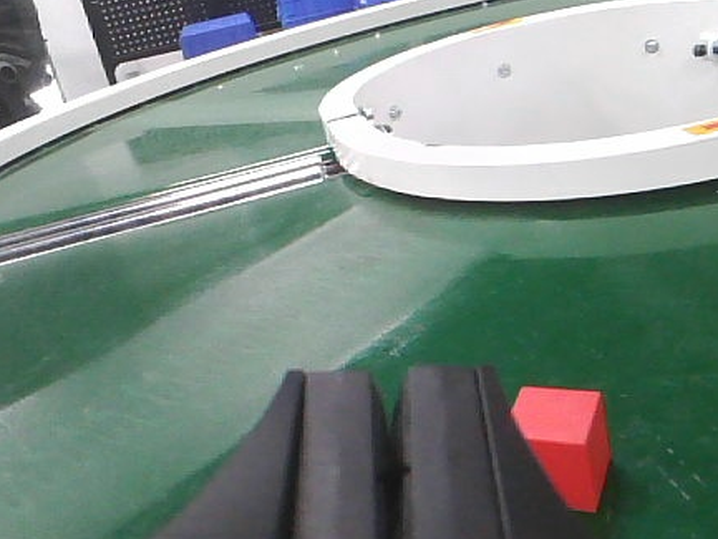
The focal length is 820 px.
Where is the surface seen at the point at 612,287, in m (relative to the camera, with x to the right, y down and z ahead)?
(0.154, 0.011, 0.493)

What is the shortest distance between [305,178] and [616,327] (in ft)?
1.439

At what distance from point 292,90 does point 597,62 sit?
45.7 cm

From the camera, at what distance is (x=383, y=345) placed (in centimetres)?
49.2

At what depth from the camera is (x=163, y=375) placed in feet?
1.710

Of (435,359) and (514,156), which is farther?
(514,156)

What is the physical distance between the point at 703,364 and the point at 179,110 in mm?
1051

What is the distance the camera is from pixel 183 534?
8.6 centimetres

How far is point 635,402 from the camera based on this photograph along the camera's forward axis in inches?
15.40

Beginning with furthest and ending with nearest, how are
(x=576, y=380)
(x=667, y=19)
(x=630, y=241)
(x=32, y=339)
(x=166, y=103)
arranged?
(x=166, y=103)
(x=667, y=19)
(x=32, y=339)
(x=630, y=241)
(x=576, y=380)

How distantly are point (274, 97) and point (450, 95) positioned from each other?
283mm

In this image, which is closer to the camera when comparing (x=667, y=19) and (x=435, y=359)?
(x=435, y=359)

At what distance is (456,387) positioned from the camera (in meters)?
0.108

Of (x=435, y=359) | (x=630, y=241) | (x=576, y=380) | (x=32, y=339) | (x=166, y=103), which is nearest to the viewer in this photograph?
(x=576, y=380)

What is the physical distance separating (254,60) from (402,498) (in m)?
1.522

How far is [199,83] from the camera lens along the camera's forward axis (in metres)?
1.480

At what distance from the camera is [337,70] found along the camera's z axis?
4.399 feet

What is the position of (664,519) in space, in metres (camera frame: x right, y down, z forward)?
(0.119, 0.098, 0.324)

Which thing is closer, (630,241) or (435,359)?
(435,359)

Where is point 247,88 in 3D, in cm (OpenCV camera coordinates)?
(-18.4, -30.0, 134.9)

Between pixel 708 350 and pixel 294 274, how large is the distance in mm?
304

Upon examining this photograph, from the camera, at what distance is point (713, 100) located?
3.396 feet

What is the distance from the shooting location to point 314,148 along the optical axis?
91.1 centimetres
